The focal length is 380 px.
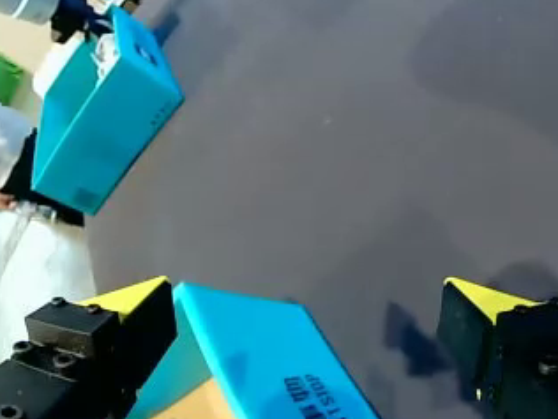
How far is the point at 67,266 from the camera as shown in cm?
252.3

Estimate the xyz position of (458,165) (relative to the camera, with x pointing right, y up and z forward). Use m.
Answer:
(0.156, 0.034, 0.298)

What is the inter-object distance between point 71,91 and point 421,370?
94.3 centimetres

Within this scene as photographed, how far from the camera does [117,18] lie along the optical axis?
638mm

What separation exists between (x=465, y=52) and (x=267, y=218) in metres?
0.275

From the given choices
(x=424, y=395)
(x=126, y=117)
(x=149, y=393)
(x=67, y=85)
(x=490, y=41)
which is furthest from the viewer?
(x=67, y=85)

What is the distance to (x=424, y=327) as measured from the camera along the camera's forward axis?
27.8 cm

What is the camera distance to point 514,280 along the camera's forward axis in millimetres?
243

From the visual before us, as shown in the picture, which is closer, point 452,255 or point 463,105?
point 452,255

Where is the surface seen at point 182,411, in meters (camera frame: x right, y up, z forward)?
(-0.117, -0.245, 0.392)

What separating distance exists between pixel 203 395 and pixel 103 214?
412mm

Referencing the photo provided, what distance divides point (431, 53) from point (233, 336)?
1.072ft

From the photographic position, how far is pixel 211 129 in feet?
1.726

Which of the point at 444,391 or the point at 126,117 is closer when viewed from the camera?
the point at 444,391

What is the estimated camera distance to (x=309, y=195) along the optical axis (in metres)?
0.386

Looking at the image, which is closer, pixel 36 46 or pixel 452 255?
pixel 452 255

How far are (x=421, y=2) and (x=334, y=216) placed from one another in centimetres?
27.1

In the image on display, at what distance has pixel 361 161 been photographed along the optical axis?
36.1 centimetres

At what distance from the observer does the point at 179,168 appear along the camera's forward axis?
1.785ft

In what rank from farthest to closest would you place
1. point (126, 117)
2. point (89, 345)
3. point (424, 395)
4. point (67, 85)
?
point (67, 85) > point (126, 117) > point (424, 395) > point (89, 345)

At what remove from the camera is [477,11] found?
319mm

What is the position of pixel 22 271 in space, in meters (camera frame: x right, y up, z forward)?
(-2.697, -0.775, 3.238)

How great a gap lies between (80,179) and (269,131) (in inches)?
15.02
